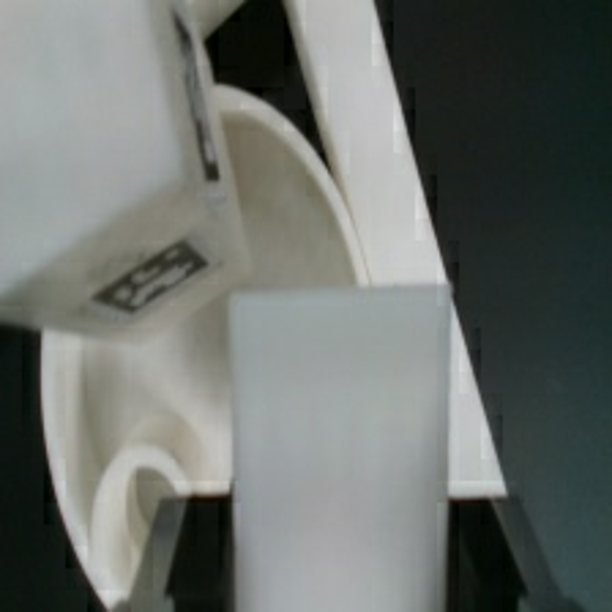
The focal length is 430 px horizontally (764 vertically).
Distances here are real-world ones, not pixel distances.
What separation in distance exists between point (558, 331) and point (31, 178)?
172 millimetres

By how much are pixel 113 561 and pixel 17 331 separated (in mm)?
62

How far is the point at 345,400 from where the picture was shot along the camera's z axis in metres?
0.073

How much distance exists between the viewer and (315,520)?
0.074m

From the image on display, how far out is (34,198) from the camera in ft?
0.216

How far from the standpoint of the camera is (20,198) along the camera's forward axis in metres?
0.066

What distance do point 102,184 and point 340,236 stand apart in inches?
2.99

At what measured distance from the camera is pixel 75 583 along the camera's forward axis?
16.5 cm

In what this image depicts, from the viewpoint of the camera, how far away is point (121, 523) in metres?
0.145

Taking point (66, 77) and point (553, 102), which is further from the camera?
point (553, 102)

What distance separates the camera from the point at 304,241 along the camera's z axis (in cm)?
14.9

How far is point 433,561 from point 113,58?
6.9cm

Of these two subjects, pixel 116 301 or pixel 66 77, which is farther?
pixel 116 301

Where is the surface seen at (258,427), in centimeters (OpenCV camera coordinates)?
(-0.9, 1.2, 7.3)

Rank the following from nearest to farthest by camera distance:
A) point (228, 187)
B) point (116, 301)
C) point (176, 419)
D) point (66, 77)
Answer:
point (66, 77), point (116, 301), point (228, 187), point (176, 419)

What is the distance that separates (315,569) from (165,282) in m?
0.053

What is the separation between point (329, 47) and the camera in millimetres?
125

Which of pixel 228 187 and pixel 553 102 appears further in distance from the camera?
pixel 553 102

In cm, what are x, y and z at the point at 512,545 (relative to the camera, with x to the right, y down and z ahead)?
(3.4, 2.3, 7.4)

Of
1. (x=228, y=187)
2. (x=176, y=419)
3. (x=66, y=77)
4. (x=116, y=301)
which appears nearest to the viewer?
(x=66, y=77)

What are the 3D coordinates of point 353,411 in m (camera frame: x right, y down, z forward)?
(0.007, 0.011, 0.073)

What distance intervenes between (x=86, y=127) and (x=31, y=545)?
13.7cm

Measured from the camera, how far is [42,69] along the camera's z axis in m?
0.064
